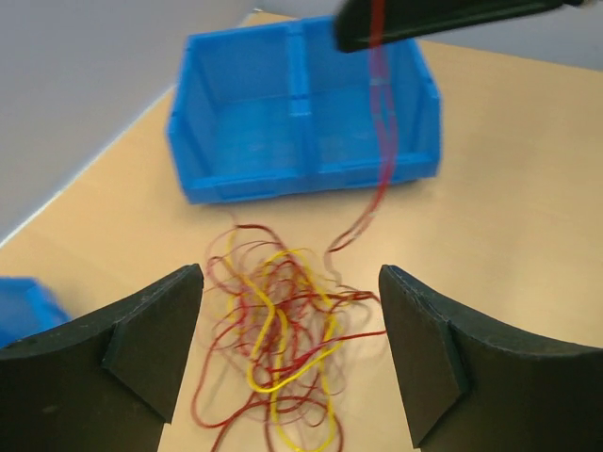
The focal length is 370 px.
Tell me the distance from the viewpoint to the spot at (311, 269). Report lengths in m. 0.415
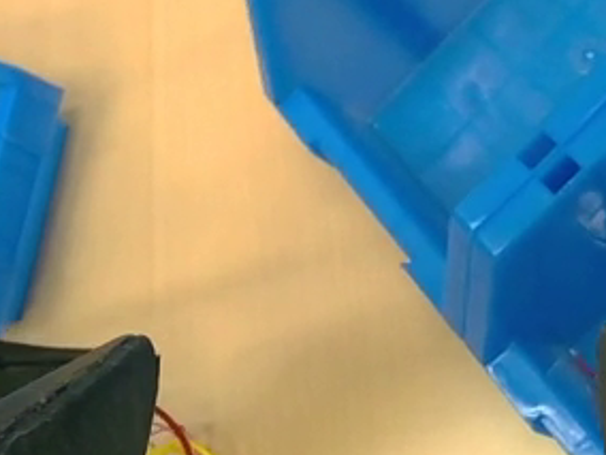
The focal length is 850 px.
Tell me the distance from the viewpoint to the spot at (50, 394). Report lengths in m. 0.115
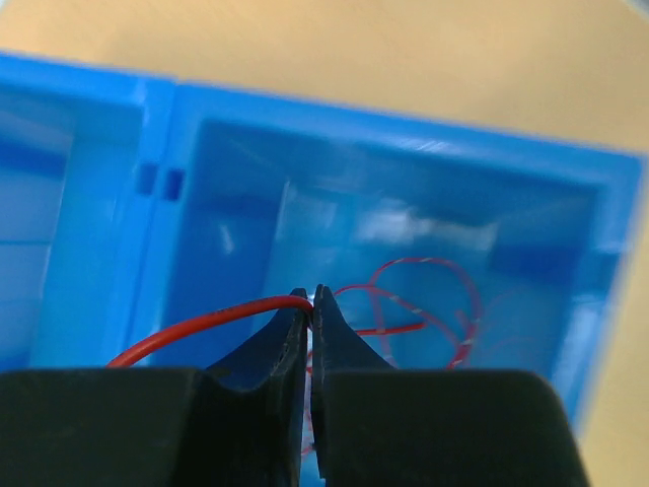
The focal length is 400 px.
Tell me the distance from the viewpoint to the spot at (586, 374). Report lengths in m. 0.129
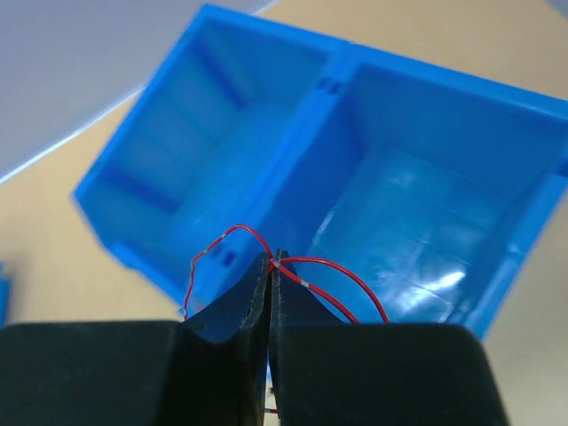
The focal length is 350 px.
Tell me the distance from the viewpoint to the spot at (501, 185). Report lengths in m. 0.273
